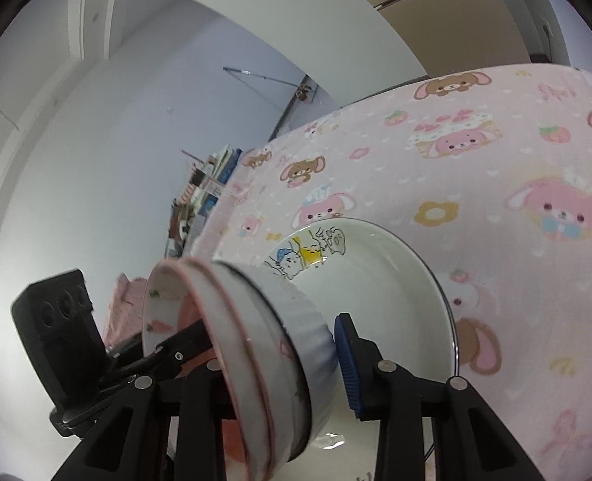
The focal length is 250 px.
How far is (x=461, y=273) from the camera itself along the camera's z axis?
0.132 m

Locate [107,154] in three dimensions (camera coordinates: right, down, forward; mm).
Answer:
(-1845, -877, 1787)

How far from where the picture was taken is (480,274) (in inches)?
4.75

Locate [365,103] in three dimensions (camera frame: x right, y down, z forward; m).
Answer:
(0.098, -0.196, 0.302)

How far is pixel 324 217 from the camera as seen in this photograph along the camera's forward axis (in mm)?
265

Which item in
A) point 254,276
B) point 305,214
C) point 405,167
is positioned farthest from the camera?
point 305,214

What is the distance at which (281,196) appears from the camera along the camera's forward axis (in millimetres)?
363

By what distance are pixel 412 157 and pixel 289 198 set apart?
0.183 meters

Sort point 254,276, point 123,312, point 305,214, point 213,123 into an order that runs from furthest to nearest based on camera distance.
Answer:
point 213,123
point 123,312
point 305,214
point 254,276

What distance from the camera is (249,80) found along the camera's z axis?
2.596 meters

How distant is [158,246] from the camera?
2.174m

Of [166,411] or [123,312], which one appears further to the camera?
[123,312]

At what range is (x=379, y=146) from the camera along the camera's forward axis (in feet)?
0.804

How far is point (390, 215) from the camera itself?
19.8 cm

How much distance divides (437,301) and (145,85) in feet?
9.863

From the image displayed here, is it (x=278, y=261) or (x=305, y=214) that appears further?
(x=305, y=214)

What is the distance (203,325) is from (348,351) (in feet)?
0.289

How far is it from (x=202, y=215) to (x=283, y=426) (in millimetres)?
569

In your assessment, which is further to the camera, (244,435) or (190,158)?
(190,158)

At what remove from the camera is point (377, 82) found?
145.6 centimetres

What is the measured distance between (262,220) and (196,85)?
276.5 cm

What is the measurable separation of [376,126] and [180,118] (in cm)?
262.0

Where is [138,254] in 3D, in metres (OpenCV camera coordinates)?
(-1.541, 0.115, 2.058)
